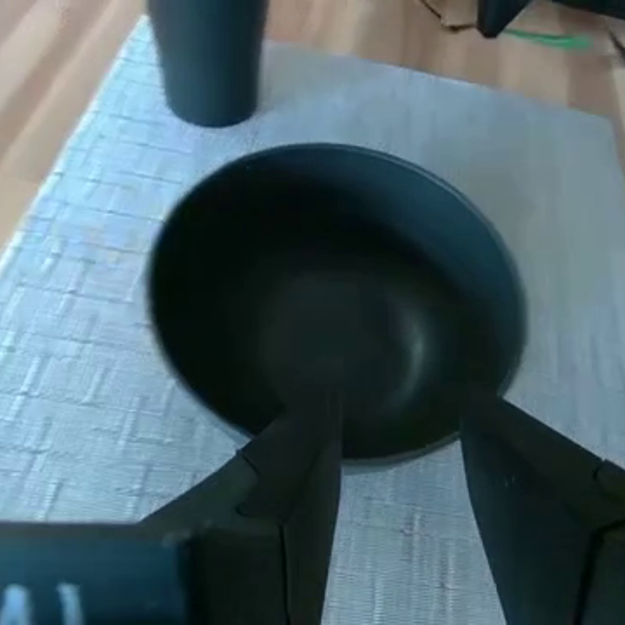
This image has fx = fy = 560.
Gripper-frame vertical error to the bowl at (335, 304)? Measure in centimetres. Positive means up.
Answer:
-3.8
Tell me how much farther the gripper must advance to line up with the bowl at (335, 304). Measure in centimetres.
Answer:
18.1
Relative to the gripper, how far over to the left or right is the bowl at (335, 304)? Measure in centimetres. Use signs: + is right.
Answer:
-2.4
